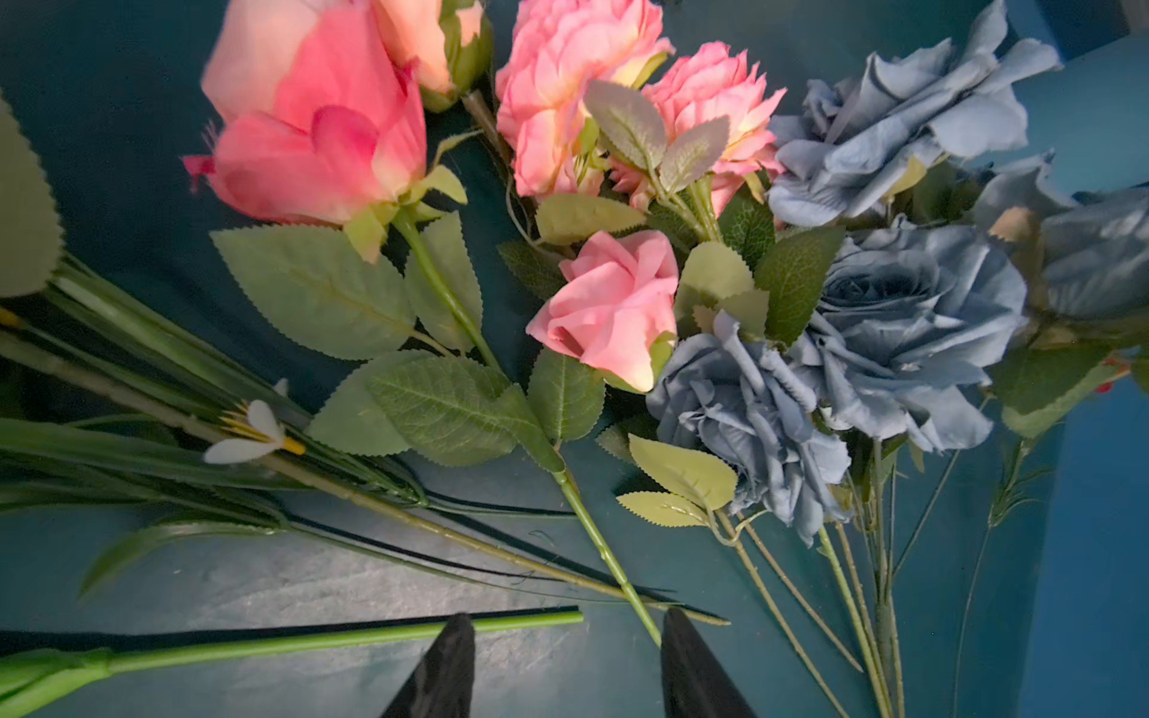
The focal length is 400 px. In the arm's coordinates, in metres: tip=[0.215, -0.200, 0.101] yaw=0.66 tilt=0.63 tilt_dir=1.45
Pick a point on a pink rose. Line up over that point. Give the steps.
Pink rose: at (600, 322)
Spot straight below the gripper: (475, 508)
Gap right in the image ≈ 0.033 m
Gap up in the image ≈ 0.070 m
Image right, in the arm's axes = (cos(yaw), sin(yaw)) = (cos(0.66), sin(0.66)) = (0.790, 0.613)
Image up, in the arm's axes = (-sin(yaw), cos(yaw)) = (-0.613, 0.790)
Move = gap right * image right + gap up * image up = 0.033 * (0.790, 0.613) + 0.070 * (-0.613, 0.790) = (-0.017, 0.076) m
Target = tip + move = (0.215, -0.200) + (-0.017, 0.076) = (0.198, -0.124) m
Length of the move = sqrt((-0.017)^2 + 0.076^2) = 0.078 m
Already lined up (within 0.02 m)? 0.078 >= 0.02, so no
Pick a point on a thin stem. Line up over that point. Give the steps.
Thin stem: at (856, 659)
Spot straight below the gripper: (475, 508)
Gap right in the image ≈ 0.284 m
Gap up in the image ≈ -0.148 m
Image right, in the arm's axes = (cos(yaw), sin(yaw)) = (cos(0.66), sin(0.66)) = (0.790, 0.613)
Image up, in the arm's axes = (-sin(yaw), cos(yaw)) = (-0.613, 0.790)
Move = gap right * image right + gap up * image up = 0.284 * (0.790, 0.613) + (-0.148) * (-0.613, 0.790) = (0.315, 0.057) m
Target = tip + move = (0.215, -0.200) + (0.315, 0.057) = (0.530, -0.143) m
Length of the move = sqrt(0.315^2 + 0.057^2) = 0.320 m
Already lined up (within 0.02 m)? 0.320 >= 0.02, so no
